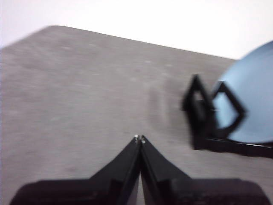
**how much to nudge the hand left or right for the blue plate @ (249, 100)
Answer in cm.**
19.9 to the right

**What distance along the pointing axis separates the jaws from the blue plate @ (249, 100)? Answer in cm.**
21.6

